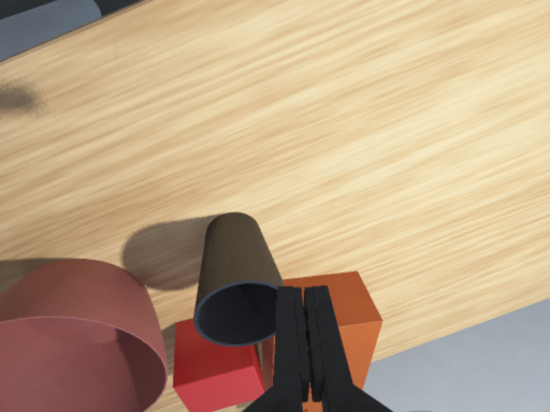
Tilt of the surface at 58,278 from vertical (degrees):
16
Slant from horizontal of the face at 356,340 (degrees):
0
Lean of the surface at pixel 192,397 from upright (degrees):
90
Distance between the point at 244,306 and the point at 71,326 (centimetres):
19.8
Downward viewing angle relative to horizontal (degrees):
54
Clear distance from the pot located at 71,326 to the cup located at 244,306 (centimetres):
4.8
